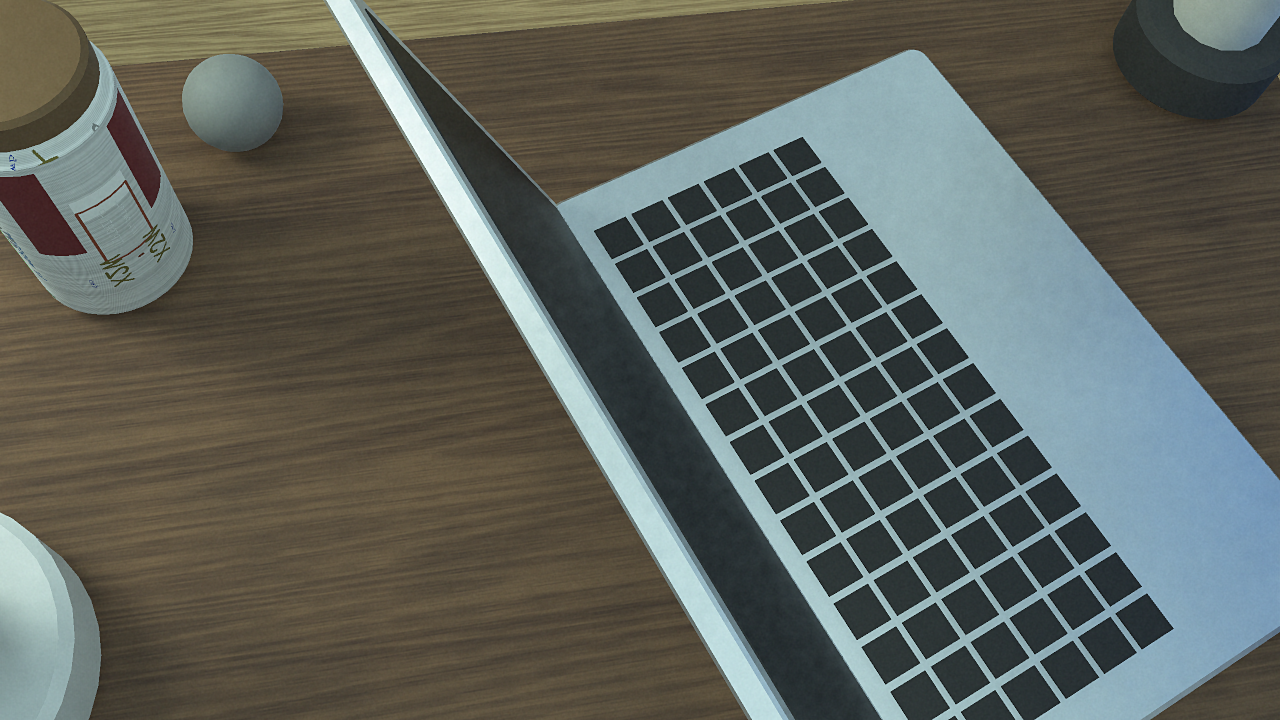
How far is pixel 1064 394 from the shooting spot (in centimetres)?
50.2

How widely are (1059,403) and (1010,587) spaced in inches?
3.40

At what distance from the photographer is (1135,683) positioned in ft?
1.475

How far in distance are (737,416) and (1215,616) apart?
0.662 feet

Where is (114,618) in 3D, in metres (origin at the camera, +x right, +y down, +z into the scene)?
(-0.199, 0.098, 0.448)

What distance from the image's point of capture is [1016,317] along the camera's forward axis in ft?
1.698

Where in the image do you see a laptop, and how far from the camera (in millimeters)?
(873, 406), 493 millimeters

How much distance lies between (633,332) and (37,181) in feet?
0.737

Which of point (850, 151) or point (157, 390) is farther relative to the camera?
point (850, 151)

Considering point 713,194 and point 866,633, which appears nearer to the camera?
point 866,633

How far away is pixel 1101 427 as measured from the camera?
496 millimetres

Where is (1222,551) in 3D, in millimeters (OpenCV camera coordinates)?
(234, 77, 475)

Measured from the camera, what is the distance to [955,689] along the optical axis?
1.454 ft

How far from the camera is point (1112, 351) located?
20.20 inches

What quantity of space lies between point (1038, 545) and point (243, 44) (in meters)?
1.380

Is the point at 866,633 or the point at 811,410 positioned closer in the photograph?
the point at 866,633

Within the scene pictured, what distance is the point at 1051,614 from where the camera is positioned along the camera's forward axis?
0.458 meters

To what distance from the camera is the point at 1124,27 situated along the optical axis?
589 mm
